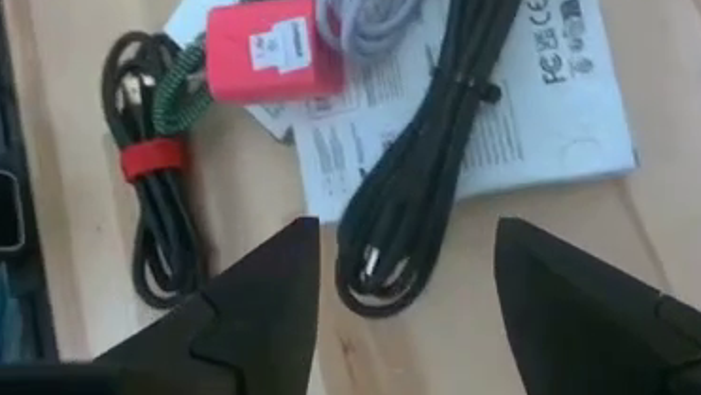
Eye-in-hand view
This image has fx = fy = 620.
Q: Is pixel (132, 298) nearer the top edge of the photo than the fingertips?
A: No
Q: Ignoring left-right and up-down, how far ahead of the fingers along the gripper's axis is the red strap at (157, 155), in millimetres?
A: 147mm
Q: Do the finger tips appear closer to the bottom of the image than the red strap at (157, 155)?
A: Yes
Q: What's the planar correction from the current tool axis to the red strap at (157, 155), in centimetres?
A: Left 9.4cm, down 4.5cm
